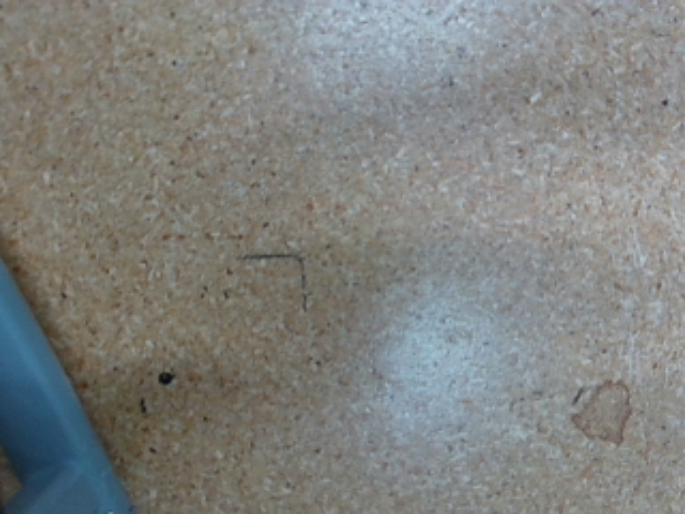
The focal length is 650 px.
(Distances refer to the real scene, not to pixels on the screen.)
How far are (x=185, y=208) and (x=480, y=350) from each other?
86 millimetres

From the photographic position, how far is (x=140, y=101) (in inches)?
6.42

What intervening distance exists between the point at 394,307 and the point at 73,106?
0.095m

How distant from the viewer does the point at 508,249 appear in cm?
16.9

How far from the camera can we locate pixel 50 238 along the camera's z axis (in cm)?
17.0

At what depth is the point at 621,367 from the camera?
0.571 ft

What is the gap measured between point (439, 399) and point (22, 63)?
136 millimetres

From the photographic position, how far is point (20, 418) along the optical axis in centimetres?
16.0

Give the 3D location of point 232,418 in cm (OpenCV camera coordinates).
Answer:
(-3.3, 4.4, 17.9)

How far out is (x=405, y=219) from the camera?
16.8 cm

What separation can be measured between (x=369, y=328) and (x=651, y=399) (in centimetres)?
7.8

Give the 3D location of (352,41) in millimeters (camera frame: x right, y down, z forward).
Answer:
(0, -52, 160)

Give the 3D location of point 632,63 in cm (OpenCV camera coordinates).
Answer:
(6.8, -4.7, 16.0)

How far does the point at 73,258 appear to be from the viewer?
6.74 inches

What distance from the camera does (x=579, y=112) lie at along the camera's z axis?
0.162m

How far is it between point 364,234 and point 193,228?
4.4 centimetres

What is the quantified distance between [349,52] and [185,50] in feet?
0.132

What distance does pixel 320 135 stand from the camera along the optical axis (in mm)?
164
